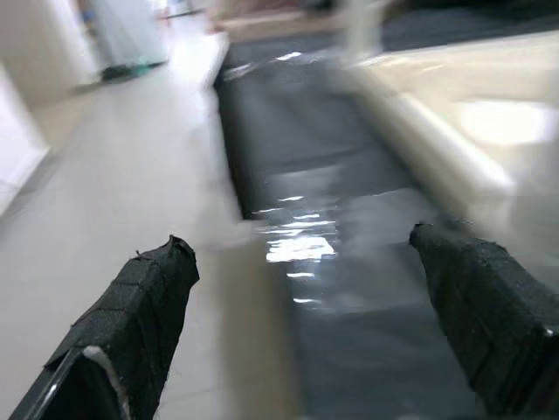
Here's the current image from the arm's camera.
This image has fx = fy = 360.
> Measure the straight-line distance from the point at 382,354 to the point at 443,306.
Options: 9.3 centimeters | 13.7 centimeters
9.3 centimeters
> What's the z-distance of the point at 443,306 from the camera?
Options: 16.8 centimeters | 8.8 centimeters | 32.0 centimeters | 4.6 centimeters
8.8 centimeters
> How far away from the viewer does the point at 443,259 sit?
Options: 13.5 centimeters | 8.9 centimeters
8.9 centimeters
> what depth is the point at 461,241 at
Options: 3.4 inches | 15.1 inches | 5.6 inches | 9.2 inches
3.4 inches
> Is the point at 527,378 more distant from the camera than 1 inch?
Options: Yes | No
Yes
